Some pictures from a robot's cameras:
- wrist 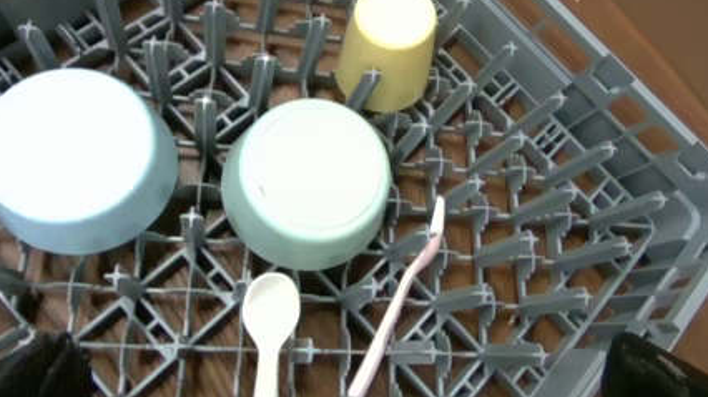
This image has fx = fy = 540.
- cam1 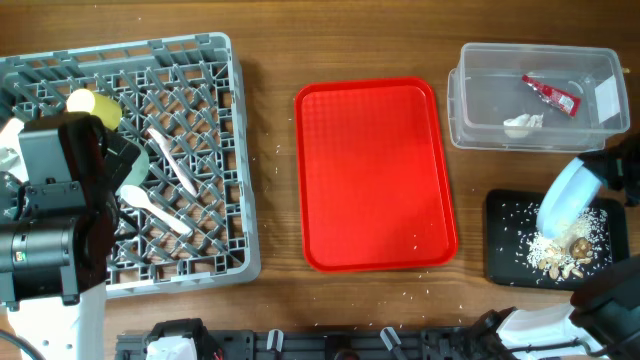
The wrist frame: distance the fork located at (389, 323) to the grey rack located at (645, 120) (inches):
10.3
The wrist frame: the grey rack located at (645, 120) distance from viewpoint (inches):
16.9
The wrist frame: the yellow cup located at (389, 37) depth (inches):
14.4
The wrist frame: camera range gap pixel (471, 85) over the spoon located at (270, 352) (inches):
3.1
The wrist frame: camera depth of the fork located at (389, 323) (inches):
15.1
